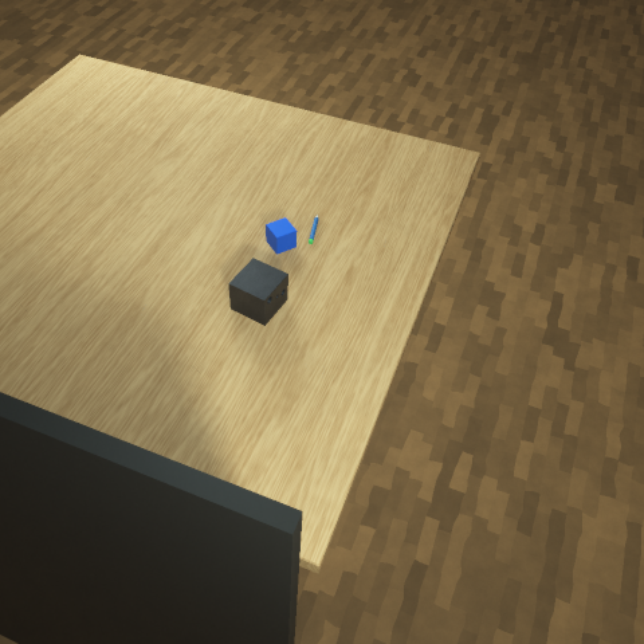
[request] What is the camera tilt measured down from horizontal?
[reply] 49 degrees.
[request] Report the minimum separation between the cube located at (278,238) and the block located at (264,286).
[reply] 0.086 metres.
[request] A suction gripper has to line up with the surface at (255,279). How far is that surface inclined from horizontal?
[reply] 0 degrees.
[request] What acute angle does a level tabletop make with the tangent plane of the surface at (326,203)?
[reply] 0 degrees.
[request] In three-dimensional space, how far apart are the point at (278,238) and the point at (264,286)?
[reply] 0.151 metres.
